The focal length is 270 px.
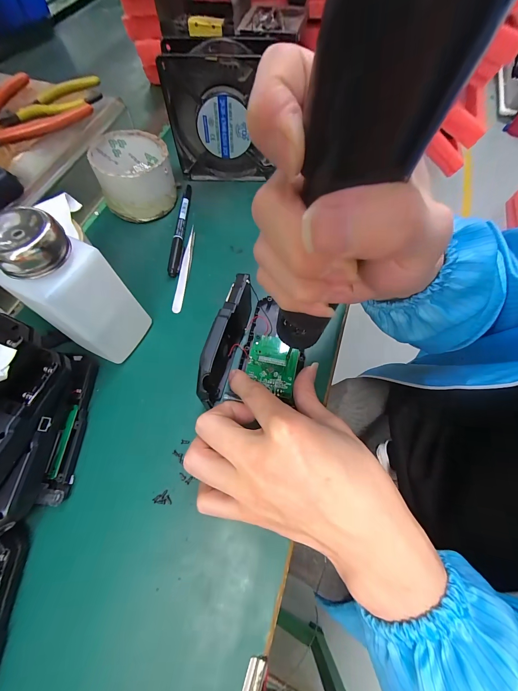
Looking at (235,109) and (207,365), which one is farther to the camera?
(235,109)

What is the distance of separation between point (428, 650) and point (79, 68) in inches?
39.02

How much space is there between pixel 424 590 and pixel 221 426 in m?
0.14

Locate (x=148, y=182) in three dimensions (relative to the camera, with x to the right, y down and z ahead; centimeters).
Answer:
(-11.7, -17.2, 29.0)

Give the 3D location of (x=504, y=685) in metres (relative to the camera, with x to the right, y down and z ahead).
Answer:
(0.112, 0.155, 0.125)

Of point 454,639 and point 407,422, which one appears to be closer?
point 454,639

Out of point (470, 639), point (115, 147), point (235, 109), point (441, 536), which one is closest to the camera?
point (470, 639)

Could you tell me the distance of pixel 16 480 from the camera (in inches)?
7.09

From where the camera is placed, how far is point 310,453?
15.3cm

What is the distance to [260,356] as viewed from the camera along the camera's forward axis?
0.819 feet

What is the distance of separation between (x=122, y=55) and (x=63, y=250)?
581mm

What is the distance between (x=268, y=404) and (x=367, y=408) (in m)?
0.26

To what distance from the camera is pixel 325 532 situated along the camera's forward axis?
15.4 cm

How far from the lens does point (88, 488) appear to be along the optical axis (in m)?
0.21

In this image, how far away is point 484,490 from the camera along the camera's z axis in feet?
0.83

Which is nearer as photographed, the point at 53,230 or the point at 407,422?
the point at 53,230

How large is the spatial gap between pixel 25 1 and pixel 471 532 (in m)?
1.01

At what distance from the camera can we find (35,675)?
0.16 meters

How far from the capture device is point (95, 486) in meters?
0.21

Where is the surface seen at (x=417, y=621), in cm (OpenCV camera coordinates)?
(8.4, 14.6, 14.5)

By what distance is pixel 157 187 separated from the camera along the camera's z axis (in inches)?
11.84

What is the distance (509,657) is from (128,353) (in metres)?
0.30

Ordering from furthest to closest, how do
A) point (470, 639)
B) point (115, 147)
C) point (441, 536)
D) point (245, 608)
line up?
1. point (115, 147)
2. point (441, 536)
3. point (245, 608)
4. point (470, 639)
